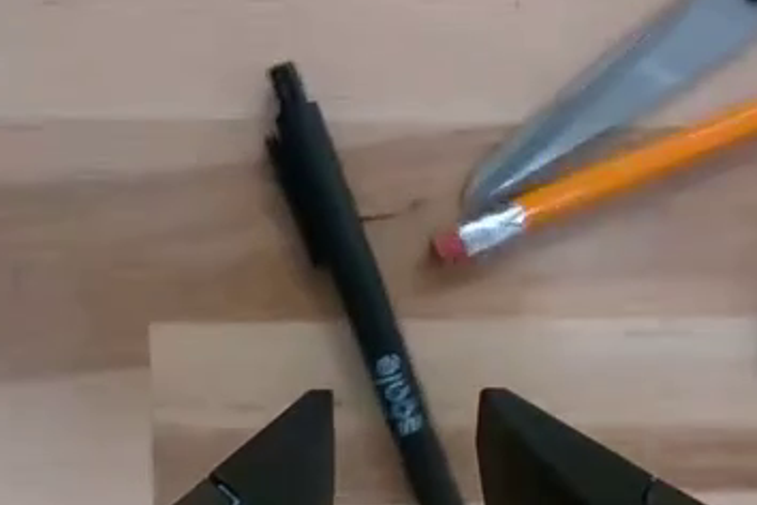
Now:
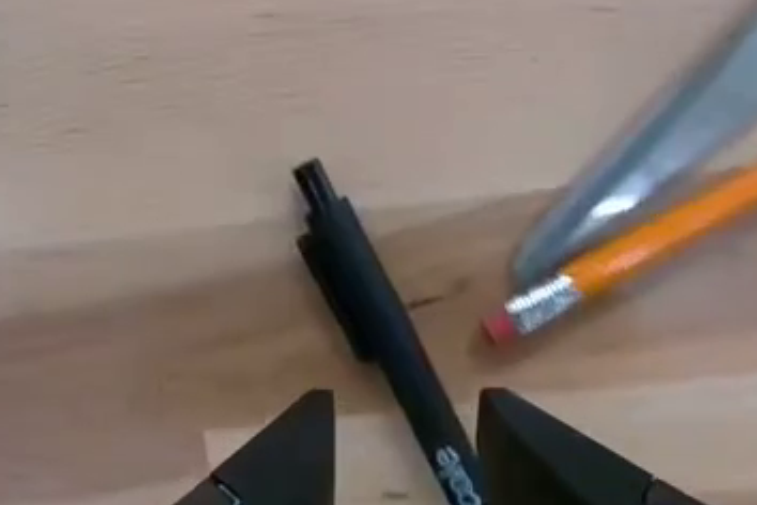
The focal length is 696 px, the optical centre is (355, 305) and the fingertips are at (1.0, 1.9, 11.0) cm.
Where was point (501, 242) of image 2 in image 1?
[455, 168]
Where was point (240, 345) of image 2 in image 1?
[196, 240]
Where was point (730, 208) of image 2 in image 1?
[662, 164]
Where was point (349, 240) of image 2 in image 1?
[315, 146]
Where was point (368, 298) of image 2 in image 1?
[328, 207]
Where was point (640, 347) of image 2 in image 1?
[571, 283]
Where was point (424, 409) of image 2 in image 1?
[371, 322]
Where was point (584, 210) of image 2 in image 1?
[535, 149]
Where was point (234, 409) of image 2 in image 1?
[183, 305]
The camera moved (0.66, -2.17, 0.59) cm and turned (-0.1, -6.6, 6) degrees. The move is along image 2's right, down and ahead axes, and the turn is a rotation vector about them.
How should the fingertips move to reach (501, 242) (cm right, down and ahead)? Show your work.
Same point in image 1: (455, 168)
Lens distortion: small
Without the rotation = (455, 168) rotated by (0.1, 6.6, -6) degrees = (523, 149)
Shift in y = 149 - 242 = -93 px
Pixels from centre = 149 - 305 = -156 px
Depth = (focal length × move down - pixels from centre × move ahead) / shift = (696 × (-2.17) - (-156) × 0.59) / (-93) = (-1510.32 - (-92.04)) / (-93) = -1418.28 / (-93) = 15.3 cm
Right of the camera = (x - centre x) × depth / focal length = (501 - 355) × 15.3 / 696 = 3.2 cm
Down from the camera = (y - centre y) × depth / focal length = (242 - 305) × 15.3 / 696 = -1.4 cm
Offset = (right, down, depth) - fingertips = (3.2, -1.4, 15.3) - (1.0, 1.9, 11.0) = (2.2, -3.3, 4.3) cm
Would closing now pinch that exact spot? no
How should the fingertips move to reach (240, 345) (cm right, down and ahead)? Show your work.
Same point in image 1: (196, 240)
Lens distortion: small
Without the rotation = (196, 240) rotated by (0.1, 6.6, -6) degrees = (273, 253)
Shift in y = 253 - 345 = -92 px
Pixels from centre = 253 - 305 = -52 px
Depth = (focal length × move down - pixels from centre × move ahead) / shift = (696 × (-2.17) - (-52) × 0.59) / (-92) = (-1510.32 - (-30.68)) / (-92) = -1479.64 / (-92) = 16.1 cm
Right of the camera = (x - centre x) × depth / focal length = (240 - 355) × 16.1 / 696 = -2.7 cm
Down from the camera = (y - centre y) × depth / focal length = (345 - 305) × 16.1 / 696 = 0.9 cm
Offset = (right, down, depth) - fingertips = (-2.7, 0.9, 16.1) - (1.0, 1.9, 11.0) = (-3.7, -1.0, 5.1) cm
Would closing now pinch that exact spot? no
